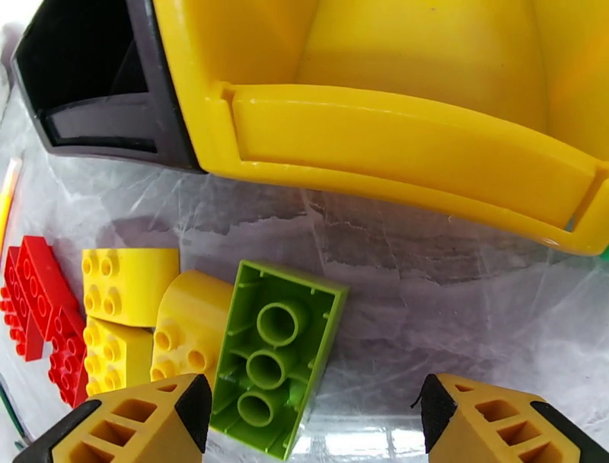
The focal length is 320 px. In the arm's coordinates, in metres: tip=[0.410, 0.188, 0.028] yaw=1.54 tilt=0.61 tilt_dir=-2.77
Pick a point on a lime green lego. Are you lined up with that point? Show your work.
Lime green lego: at (278, 354)
Spot straight below the gripper: (322, 389)
Error right in the image ≈ -0.012 m
Error up in the image ≈ 0.013 m
Image right, in the arm's axes = (cos(yaw), sin(yaw)) = (cos(1.54), sin(1.54)) = (0.031, 1.000)
Image up, in the arm's axes = (-sin(yaw), cos(yaw)) = (-1.000, 0.031)
Move = error right × image right + error up × image up = -0.012 × (0.031, 1.000) + 0.013 × (-1.000, 0.031) = (-0.013, -0.012) m
Target = tip + move = (0.410, 0.188) + (-0.013, -0.012) = (0.397, 0.176) m
Distance to move = √((-0.013)² + (-0.012)²) = 0.018 m
Lined up (within 0.02 m)? 0.018 < 0.02, so yes
